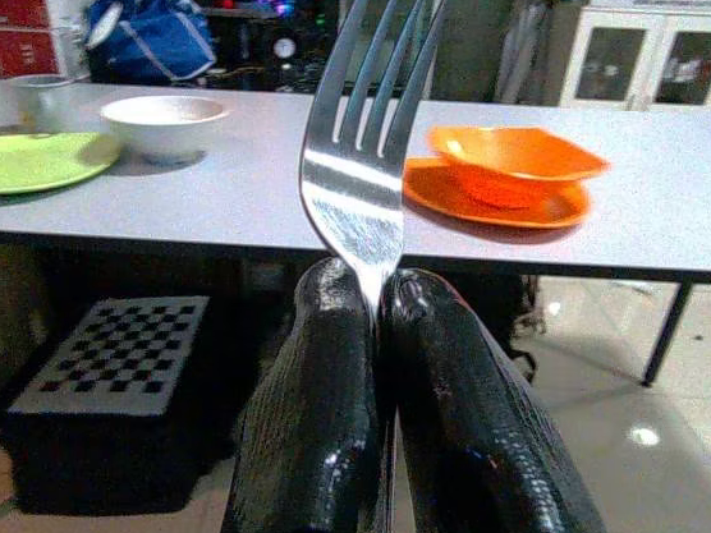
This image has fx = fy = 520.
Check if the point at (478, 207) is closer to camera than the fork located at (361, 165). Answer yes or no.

no

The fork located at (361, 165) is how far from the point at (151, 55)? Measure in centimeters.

113.8 cm

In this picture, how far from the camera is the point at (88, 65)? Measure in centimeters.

109.3 cm

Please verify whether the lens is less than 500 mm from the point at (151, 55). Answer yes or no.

no

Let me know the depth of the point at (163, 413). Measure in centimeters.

85.6 cm

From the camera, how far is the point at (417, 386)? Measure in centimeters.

7.1 cm

